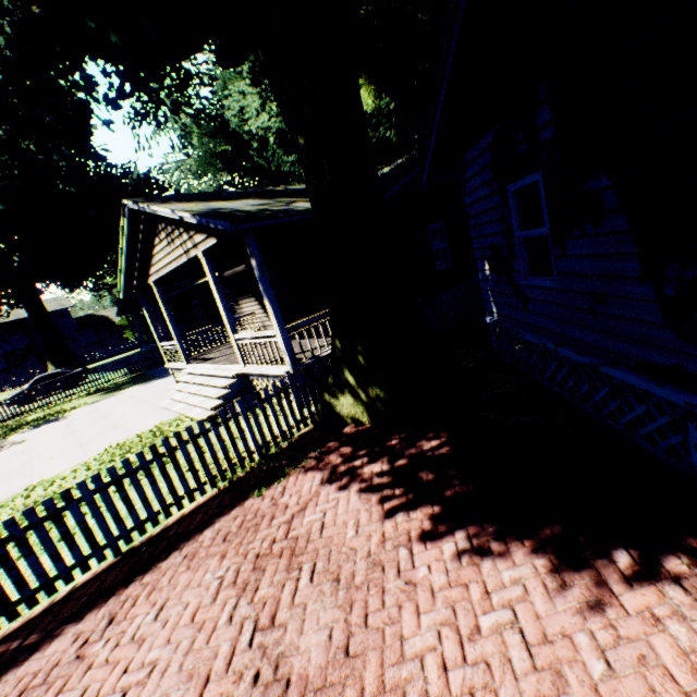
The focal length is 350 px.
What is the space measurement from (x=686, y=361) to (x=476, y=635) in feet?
10.1

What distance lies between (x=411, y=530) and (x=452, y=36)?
21.7 ft

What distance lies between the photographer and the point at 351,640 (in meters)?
3.05

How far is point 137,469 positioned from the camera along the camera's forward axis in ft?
17.5

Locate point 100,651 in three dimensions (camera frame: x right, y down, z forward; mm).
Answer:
(-2604, 3187, 3662)

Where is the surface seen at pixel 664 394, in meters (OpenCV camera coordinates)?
(3.14, 0.46, 3.46)

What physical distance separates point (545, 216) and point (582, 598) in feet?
14.4

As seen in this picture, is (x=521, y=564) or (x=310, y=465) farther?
(x=310, y=465)

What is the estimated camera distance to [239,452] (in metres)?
6.39

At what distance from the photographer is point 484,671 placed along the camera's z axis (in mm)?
2580

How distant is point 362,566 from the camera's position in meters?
3.76

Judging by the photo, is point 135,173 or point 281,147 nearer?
point 135,173

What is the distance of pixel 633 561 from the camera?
303cm

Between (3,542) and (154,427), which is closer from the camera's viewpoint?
(3,542)

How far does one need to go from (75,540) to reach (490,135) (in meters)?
8.66

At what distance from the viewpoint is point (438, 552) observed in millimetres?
3660

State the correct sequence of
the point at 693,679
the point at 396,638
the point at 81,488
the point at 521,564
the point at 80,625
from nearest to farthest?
1. the point at 693,679
2. the point at 396,638
3. the point at 521,564
4. the point at 80,625
5. the point at 81,488

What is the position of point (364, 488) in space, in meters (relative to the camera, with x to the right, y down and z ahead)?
(0.23, 2.02, 5.03)

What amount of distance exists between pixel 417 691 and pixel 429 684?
0.33 ft

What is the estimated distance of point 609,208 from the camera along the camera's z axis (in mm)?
3650

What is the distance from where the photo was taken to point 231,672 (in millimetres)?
3084

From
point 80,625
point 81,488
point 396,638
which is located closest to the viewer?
point 396,638

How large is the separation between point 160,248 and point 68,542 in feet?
30.2
